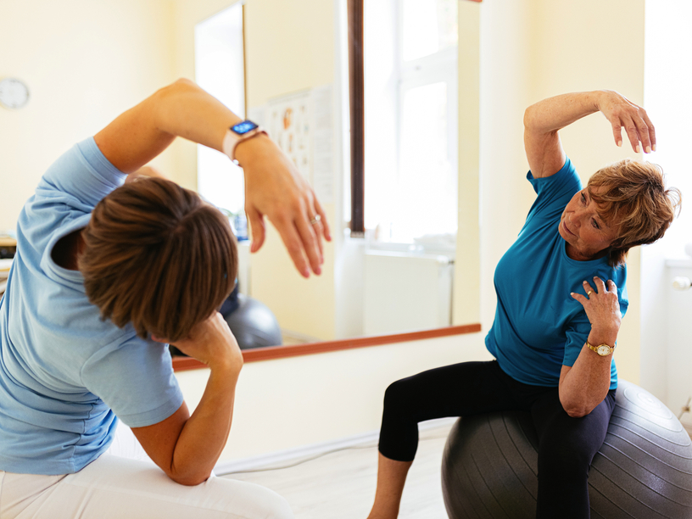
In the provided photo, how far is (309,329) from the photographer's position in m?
2.63

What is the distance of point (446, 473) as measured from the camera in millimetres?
1628

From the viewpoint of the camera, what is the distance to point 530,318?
1598 millimetres

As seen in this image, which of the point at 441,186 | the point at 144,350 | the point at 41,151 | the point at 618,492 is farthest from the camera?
the point at 441,186

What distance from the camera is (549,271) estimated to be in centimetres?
160

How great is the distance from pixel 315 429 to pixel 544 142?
1585 millimetres

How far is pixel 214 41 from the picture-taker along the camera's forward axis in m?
2.39

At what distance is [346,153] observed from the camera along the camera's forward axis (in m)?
2.78

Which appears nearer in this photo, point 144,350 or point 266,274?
point 144,350

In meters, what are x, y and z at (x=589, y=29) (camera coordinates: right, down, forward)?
(1.18, -1.11, 2.76)

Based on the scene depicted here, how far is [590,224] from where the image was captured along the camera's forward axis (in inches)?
57.1

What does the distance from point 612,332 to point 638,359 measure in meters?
1.52

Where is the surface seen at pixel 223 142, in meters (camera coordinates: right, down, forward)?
(-0.18, -0.17, 0.83)

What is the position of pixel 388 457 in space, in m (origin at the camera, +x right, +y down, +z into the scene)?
(0.13, 0.60, 1.74)

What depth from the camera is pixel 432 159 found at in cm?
320

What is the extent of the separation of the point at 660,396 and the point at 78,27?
119 inches

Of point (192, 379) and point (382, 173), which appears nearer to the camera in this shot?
point (192, 379)

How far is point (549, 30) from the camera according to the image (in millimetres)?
2972

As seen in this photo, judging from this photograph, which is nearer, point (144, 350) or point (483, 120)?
point (144, 350)

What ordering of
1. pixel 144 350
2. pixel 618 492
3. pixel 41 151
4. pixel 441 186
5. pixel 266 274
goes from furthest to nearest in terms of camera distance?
1. pixel 441 186
2. pixel 266 274
3. pixel 41 151
4. pixel 618 492
5. pixel 144 350

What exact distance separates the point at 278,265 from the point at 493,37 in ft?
5.19

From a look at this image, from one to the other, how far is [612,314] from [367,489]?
4.11ft

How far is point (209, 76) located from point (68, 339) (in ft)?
5.70
